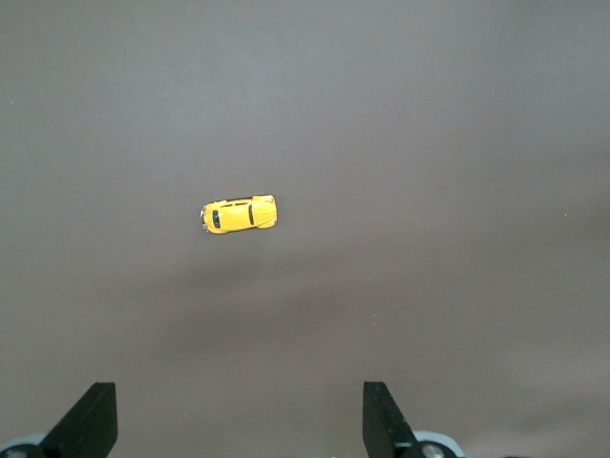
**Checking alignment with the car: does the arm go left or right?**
left

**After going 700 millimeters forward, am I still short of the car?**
no

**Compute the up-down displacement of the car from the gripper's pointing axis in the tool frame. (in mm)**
45 millimeters up

